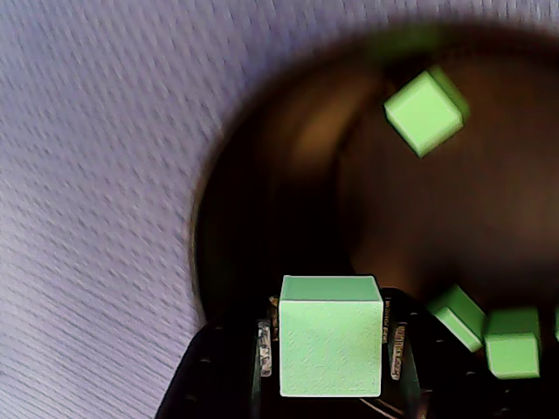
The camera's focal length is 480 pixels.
When point (516,343) and point (396,231) are compared by distance to the camera, the closer is point (516,343).
The camera sees point (417,187) at a depth of 0.20 m.
The straight-line distance between point (516,343) and point (520,66) is 0.12 m.
The straight-line distance between point (421,186) and point (472,147) is 0.03 m.
The estimated depth of point (520,66) from the camera is 0.17 m.
